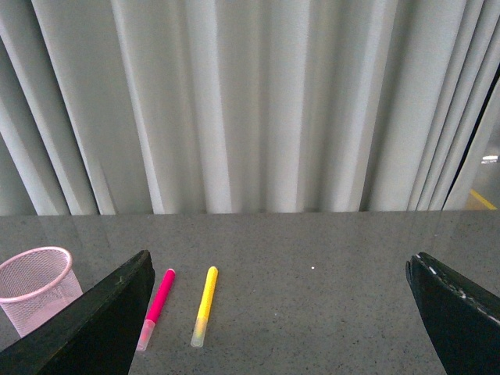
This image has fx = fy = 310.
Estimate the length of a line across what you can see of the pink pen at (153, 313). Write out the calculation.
Physical span ≈ 12.9 cm
Endpoints: (138, 350), (172, 270)
Apparent span = √((172 − 138)² + (350 − 270)²) = 87 px
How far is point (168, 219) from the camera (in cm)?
64.6
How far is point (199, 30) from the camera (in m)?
0.494
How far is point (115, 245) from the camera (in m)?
0.575
